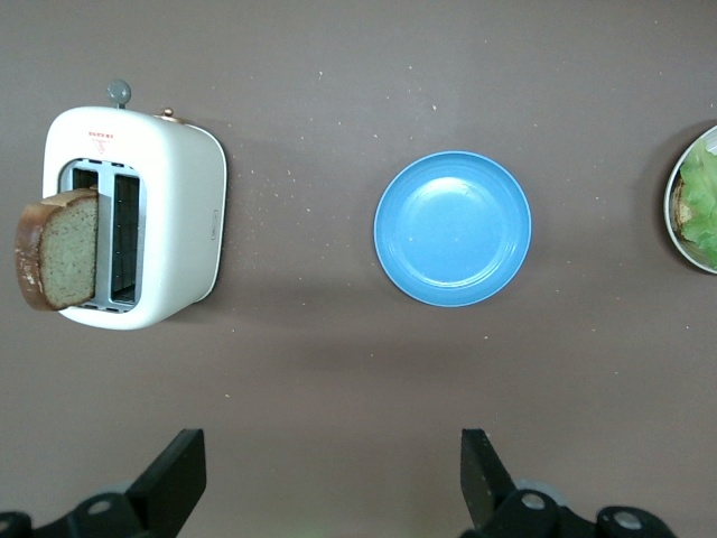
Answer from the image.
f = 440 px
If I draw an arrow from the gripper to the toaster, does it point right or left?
left

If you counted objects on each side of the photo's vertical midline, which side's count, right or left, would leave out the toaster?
right

